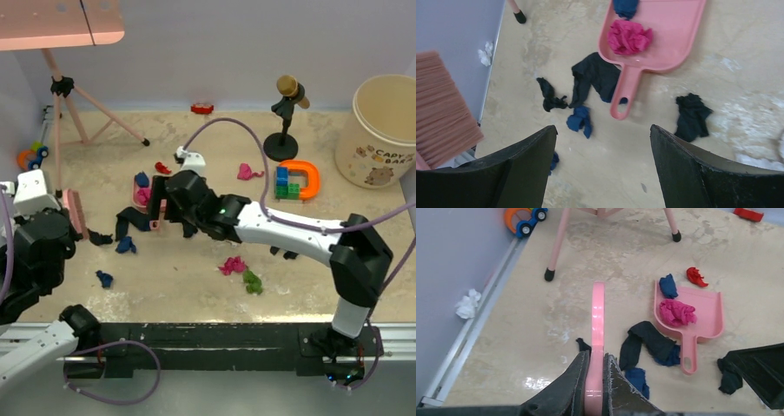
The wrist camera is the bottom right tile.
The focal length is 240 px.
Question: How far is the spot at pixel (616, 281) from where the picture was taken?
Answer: I'd estimate 20.4 in.

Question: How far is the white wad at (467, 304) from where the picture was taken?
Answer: I'd estimate 18.9 in.

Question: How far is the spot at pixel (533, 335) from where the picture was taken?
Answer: I'd estimate 18.0 in.

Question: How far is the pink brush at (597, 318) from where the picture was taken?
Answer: I'd estimate 7.0 in.

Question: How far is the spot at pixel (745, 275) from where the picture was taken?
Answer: I'd estimate 21.3 in.

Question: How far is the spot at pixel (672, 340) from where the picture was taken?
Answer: I'd estimate 17.9 in.

